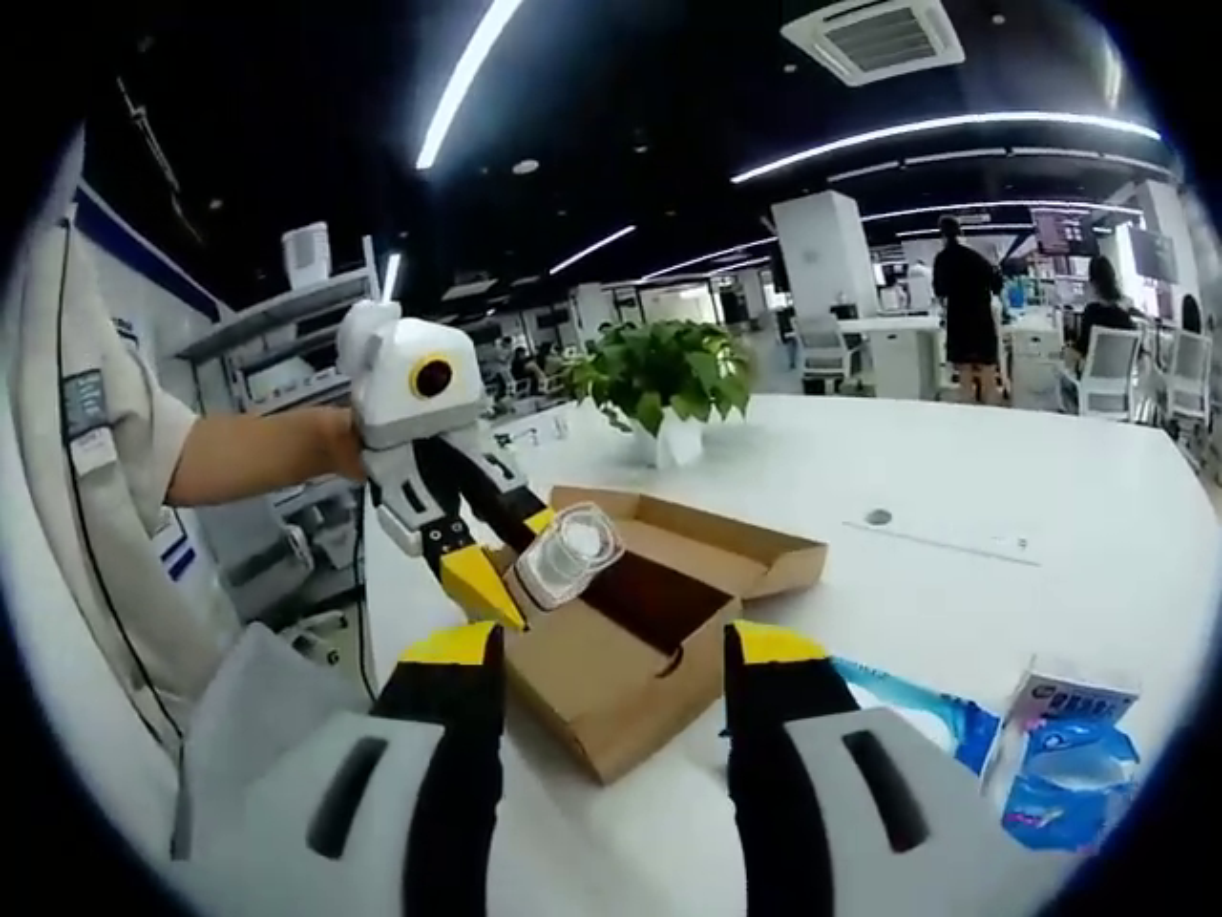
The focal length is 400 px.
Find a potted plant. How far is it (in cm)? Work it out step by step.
Position in the image: (659, 377)
Edge pixels: (616, 427), (723, 328)
Apparent span = sqrt((723 - 616)^2 + (427 - 328)^2) = 146 px
Actual span ≈ 28.7 cm
Distance = focal length * actual span / apparent span = 400 * 28.7 / 146 = 78.6 cm
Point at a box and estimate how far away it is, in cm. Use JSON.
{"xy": [617, 667], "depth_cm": 33.5}
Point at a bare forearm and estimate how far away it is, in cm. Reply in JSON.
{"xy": [319, 444], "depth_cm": 24.1}
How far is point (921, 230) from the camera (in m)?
4.07
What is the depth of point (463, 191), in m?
2.93
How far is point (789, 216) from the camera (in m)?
4.58
